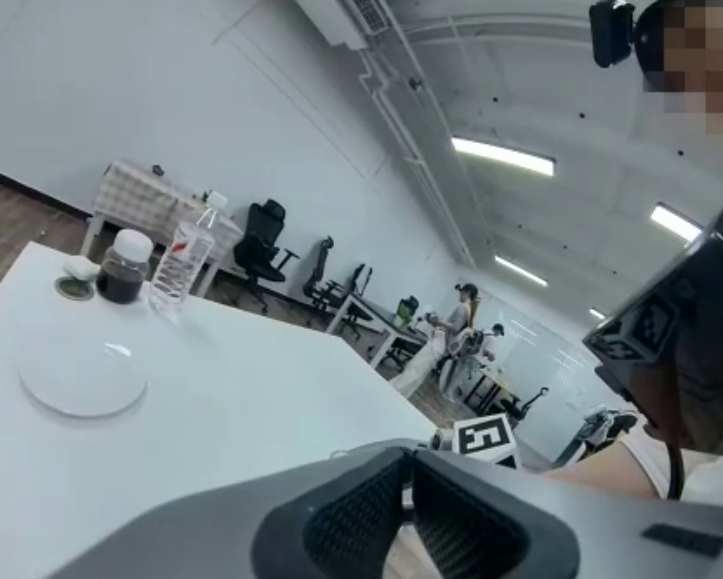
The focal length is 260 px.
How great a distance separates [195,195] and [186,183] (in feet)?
1.60

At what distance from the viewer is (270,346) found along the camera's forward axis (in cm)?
59.4

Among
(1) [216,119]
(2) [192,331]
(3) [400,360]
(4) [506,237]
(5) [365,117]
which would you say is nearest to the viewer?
(2) [192,331]

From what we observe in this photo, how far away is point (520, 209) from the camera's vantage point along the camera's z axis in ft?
13.75

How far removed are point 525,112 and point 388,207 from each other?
2.44 meters

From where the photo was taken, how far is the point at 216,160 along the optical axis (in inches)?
98.94

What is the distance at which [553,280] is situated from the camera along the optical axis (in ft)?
15.63

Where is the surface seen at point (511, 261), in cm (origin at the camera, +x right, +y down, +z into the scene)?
(311.3, -66.2, 499.3)

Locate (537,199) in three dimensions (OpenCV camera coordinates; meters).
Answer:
(2.753, -1.553, 3.617)

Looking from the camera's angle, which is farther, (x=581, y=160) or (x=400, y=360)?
(x=400, y=360)

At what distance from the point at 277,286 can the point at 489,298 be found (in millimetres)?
4227

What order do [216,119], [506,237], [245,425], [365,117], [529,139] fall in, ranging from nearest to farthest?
[245,425], [216,119], [529,139], [365,117], [506,237]

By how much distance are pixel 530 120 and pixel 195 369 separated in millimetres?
3777

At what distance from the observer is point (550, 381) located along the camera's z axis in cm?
404.3

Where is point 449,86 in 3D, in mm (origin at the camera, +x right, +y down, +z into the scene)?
(1018, -2685, 2933)

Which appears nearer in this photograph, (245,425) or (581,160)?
(245,425)

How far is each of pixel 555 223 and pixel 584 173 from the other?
1407 millimetres

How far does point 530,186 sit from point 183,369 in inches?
180.98

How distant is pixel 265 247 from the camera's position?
2.87 metres

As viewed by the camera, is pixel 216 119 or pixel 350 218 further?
pixel 350 218

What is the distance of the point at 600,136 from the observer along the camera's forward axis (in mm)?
1962

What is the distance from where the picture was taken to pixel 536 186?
134.65 inches

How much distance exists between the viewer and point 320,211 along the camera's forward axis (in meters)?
3.56
